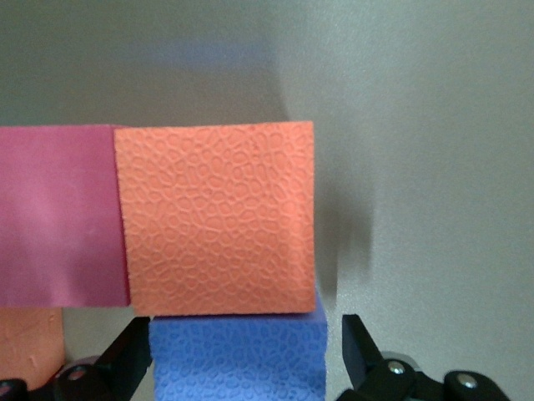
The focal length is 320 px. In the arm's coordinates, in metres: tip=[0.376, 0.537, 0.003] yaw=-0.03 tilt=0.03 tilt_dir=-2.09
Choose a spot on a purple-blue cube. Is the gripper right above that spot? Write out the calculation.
Purple-blue cube: pixel (238, 357)
Going straight down, the gripper lands at: (247, 319)
Gap right in the picture ≈ 0.000 m
Gap up in the picture ≈ 0.017 m, ignoring height (the point only appears below the landing spot because of the viewpoint)
Picture right, in the arm's axes = (cos(yaw), sin(yaw)) = (cos(-0.03), sin(-0.03)) = (1.000, -0.030)
Picture up, in the arm's axes = (-sin(yaw), cos(yaw)) = (0.030, 1.000)
Move = gap right × picture right + gap up × picture up = 0.000 × (1.000, -0.030) + 0.017 × (0.030, 1.000) = (0.001, 0.017) m
New position = tip + move = (0.376, 0.537) + (0.001, 0.017) = (0.377, 0.554) m
Distance to move = √(0.001² + 0.017²) = 0.017 m
Lined up (within 0.02 m)? 0.017 < 0.02, so yes
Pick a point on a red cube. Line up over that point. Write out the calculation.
Red cube: pixel (58, 215)
Going straight down, the gripper lands at: (247, 319)
Gap right in the picture ≈ -0.054 m
Gap up in the picture ≈ 0.065 m
Picture right, in the arm's axes = (cos(yaw), sin(yaw)) = (cos(-0.03), sin(-0.03)) = (1.000, -0.030)
Picture up, in the arm's axes = (-sin(yaw), cos(yaw)) = (0.030, 1.000)
Move = gap right × picture right + gap up × picture up = -0.054 × (1.000, -0.030) + 0.065 × (0.030, 1.000) = (-0.052, 0.067) m
New position = tip + move = (0.376, 0.537) + (-0.052, 0.067) = (0.324, 0.604) m
Distance to move = √((-0.052)² + 0.067²) = 0.085 m
Lined up before the move (within 0.02 m)? 0.085 ≥ 0.02, so no
